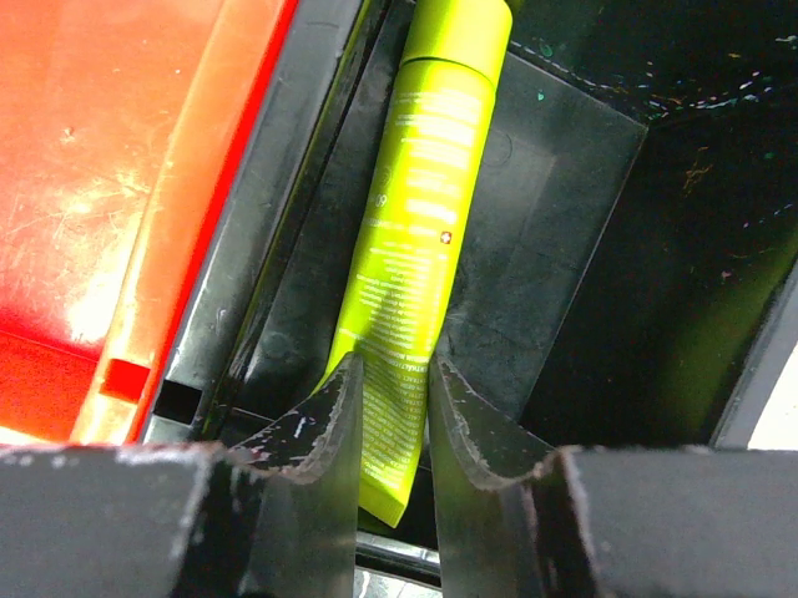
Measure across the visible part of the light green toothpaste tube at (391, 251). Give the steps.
Physical size ≈ 2.7 cm
Edge pixels: (356, 244), (455, 265)
Size in pixels = √((455 - 356)² + (265 - 244)²) = 101 px
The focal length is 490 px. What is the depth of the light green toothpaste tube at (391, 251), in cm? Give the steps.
Depth = focal length × physical size / size in pixels = 490 × 2.7 / 101 = 13.1 cm
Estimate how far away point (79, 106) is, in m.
0.144
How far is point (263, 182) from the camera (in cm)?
8.2
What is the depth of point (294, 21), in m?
0.079
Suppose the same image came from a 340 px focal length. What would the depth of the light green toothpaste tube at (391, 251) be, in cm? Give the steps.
Depth = focal length × physical size / size in pixels = 340 × 2.7 / 101 = 9.1 cm
